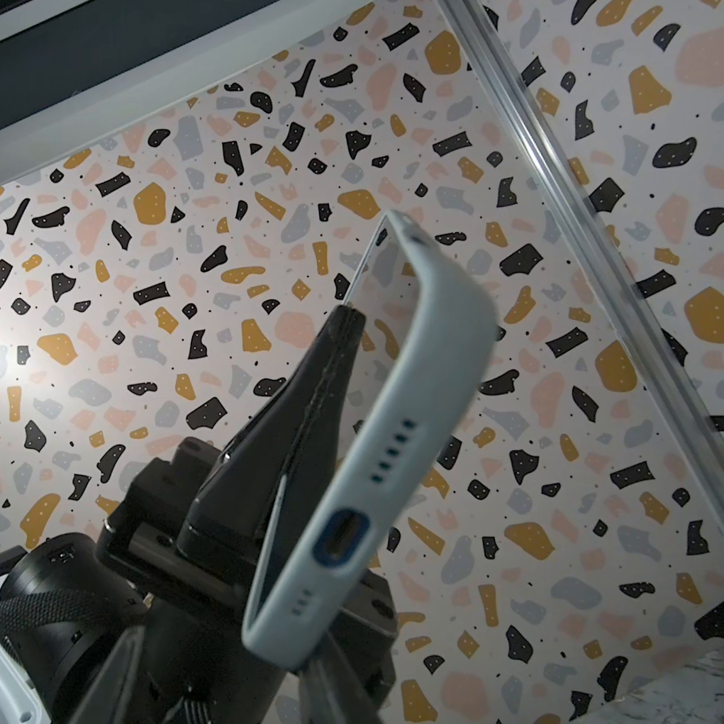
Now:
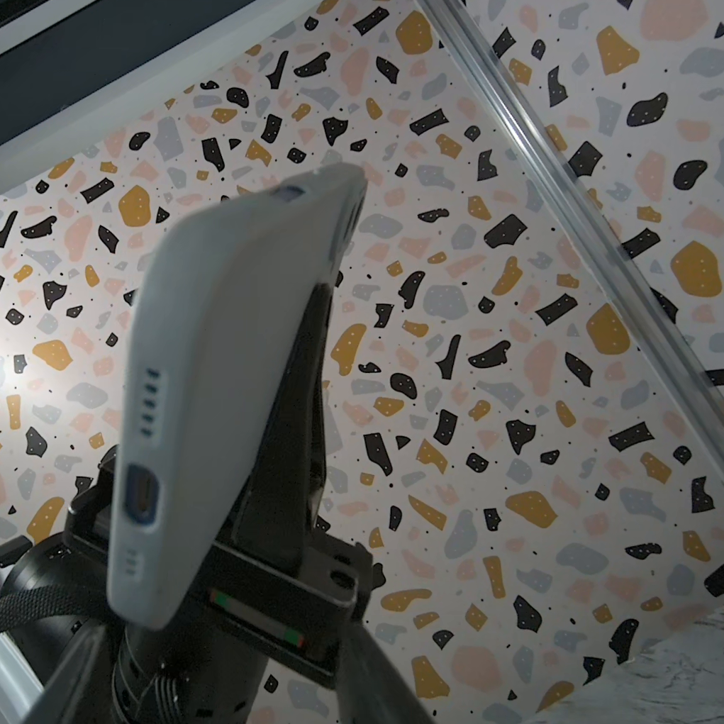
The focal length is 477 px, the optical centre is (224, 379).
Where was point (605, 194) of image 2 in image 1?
[624, 232]
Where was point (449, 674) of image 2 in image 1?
[437, 700]
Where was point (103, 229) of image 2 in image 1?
[117, 224]
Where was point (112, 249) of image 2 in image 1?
[124, 245]
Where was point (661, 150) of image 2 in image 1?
[685, 194]
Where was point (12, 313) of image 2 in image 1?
[18, 302]
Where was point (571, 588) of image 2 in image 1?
[563, 622]
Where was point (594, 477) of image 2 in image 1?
[593, 513]
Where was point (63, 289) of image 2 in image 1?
[72, 282]
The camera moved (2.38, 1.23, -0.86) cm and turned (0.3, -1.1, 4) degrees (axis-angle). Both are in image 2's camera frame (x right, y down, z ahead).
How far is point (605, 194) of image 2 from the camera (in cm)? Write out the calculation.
Match in image 1: (624, 232)
Lens distortion: small, but non-square pixels can throw off triangulation
Depth ≈ 63.1 cm
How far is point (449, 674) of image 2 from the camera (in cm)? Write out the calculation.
Match in image 1: (437, 700)
Lens distortion: small, but non-square pixels can throw off triangulation
Depth ≈ 61.8 cm
